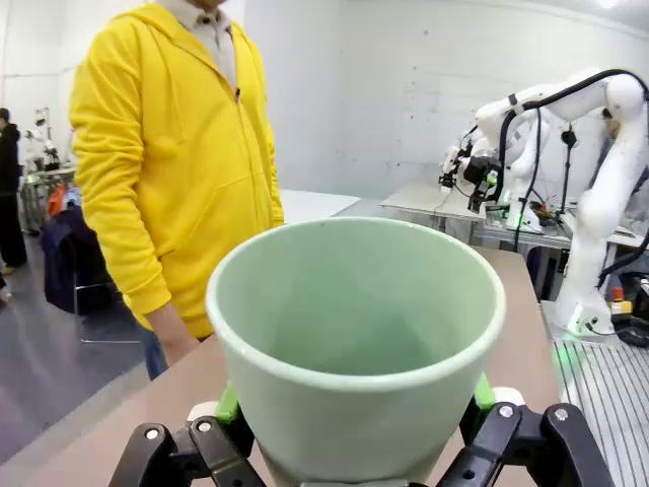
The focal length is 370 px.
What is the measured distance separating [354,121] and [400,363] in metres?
3.817

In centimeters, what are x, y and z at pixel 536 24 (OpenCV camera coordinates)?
(190.8, -220.2, 252.5)

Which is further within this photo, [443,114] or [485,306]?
[443,114]

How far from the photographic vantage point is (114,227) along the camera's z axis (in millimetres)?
527

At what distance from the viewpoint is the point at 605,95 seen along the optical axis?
0.675m

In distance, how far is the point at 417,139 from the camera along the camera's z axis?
135.23 inches

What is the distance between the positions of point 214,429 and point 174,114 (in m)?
0.603

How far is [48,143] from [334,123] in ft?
11.655

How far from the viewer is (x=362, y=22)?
10.480ft

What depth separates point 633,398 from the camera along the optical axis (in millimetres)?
542

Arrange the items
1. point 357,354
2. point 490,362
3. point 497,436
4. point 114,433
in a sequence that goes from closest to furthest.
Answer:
point 497,436 < point 357,354 < point 114,433 < point 490,362

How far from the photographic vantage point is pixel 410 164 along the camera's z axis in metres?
3.552

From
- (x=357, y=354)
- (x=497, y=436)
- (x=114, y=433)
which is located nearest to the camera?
(x=497, y=436)

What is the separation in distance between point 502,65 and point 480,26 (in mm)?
427

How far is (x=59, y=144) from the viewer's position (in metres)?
3.787

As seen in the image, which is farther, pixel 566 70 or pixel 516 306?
pixel 566 70

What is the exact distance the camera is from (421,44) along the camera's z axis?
3.034 m

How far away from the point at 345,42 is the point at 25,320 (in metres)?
3.895

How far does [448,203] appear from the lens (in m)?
2.141

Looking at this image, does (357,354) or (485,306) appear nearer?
(485,306)

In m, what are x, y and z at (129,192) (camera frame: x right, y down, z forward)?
(-0.340, -0.116, 0.543)

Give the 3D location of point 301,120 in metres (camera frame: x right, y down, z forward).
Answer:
(-0.280, -1.304, 3.202)

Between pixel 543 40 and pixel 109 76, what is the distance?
3589 millimetres
